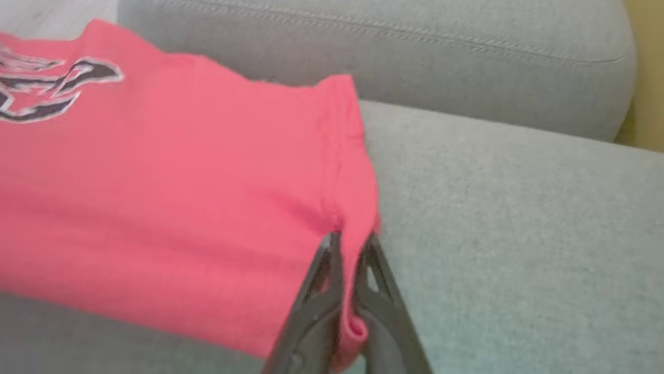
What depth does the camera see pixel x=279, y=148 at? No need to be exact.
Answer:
17 cm.
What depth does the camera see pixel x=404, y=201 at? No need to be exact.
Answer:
19 cm.
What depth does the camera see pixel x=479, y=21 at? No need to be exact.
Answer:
36 cm.
